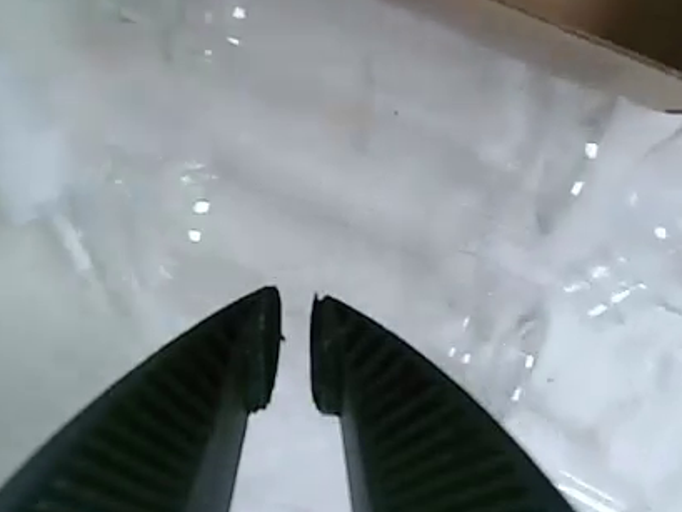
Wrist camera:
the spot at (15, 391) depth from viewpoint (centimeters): 21.0
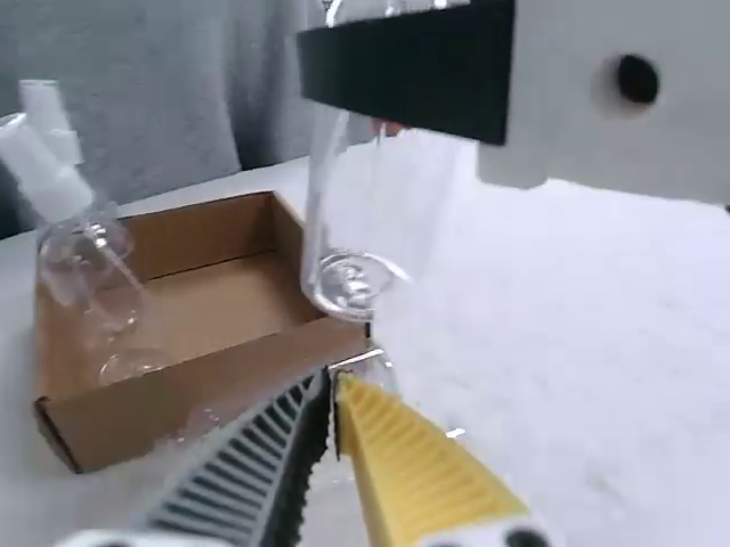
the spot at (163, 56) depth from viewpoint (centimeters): 39.0
